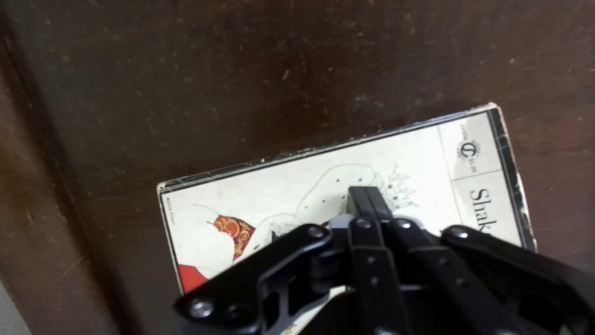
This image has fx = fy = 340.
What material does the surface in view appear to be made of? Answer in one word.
Wood
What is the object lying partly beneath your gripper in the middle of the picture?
An old paperback book
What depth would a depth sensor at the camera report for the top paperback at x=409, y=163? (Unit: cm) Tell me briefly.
The camera is 18.5 centimetres from the top paperback at x=409, y=163.
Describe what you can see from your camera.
A worn paperback with a pale illustrated cover lies at an angle on a dark brown wooden surface. The cover has a line drawing with patches of red, and part of its title, starting with "Shak", shows near the right edge. Your black gripper reaches in from the bottom and hides part of the book.
